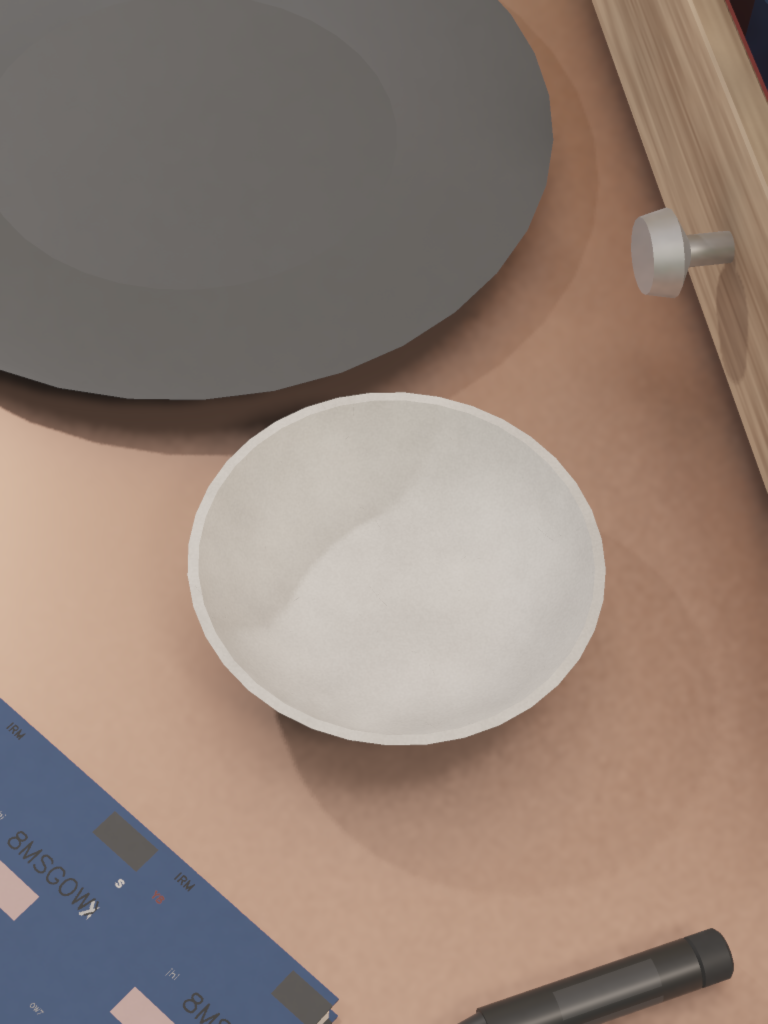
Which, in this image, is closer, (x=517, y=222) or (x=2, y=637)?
(x=2, y=637)

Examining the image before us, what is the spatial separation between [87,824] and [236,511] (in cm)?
10.4

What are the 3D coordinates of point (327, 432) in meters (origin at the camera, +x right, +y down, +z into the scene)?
(-0.017, -0.024, 0.529)

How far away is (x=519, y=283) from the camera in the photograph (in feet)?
1.95

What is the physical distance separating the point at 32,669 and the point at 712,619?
20.0cm

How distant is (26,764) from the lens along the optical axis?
0.47 metres

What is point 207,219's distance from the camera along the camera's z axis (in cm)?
60.0

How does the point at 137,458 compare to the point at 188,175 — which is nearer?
the point at 137,458

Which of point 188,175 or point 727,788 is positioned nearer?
point 727,788

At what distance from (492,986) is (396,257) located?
24.6cm

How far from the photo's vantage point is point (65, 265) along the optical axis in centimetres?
58.5

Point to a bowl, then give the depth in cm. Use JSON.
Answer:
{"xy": [396, 568], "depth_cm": 52.3}

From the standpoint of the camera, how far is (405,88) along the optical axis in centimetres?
63.7

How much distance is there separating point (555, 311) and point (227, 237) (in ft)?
0.37

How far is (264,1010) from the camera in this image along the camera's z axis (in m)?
0.44

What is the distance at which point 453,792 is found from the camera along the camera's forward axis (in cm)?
48.7

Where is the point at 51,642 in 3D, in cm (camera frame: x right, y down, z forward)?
(-9.7, 3.8, 50.9)

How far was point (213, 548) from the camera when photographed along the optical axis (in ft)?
1.65
